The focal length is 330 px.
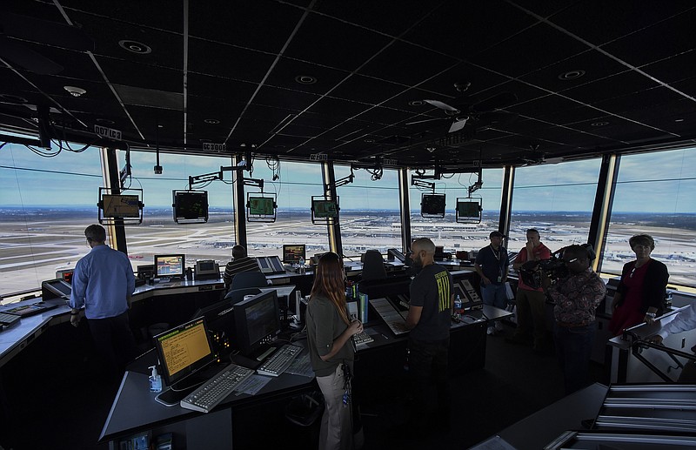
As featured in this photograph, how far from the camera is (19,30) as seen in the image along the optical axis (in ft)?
5.48

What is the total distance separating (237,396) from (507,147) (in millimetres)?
6365

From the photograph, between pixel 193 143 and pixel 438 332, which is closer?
pixel 438 332

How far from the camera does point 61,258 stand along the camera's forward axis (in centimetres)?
507

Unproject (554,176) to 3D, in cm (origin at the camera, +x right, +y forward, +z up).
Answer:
(467, 735, 110)

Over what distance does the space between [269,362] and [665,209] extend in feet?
22.7

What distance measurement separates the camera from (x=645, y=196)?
5844 millimetres

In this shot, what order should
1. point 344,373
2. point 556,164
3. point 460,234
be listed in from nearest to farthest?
1. point 344,373
2. point 556,164
3. point 460,234

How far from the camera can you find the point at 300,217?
24.4 feet

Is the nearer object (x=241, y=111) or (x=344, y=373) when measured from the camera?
(x=344, y=373)

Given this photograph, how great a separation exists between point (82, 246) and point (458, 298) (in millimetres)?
6010

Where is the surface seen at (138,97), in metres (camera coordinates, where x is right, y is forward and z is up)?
(-2.31, 3.60, 1.40)

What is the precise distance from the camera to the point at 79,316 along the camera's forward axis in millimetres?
3766

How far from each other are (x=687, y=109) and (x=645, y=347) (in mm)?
3175

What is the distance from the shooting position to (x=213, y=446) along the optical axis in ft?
6.61

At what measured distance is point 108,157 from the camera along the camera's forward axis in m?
5.69

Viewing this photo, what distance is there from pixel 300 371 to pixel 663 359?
10.3 ft

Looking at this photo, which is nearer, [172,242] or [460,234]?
[172,242]

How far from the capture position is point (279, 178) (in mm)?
7387

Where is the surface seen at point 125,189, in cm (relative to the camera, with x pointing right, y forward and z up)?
(-331, 484, 53)

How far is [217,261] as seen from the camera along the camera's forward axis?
6145mm

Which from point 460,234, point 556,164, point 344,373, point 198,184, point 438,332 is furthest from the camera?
point 460,234

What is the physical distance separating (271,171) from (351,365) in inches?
227
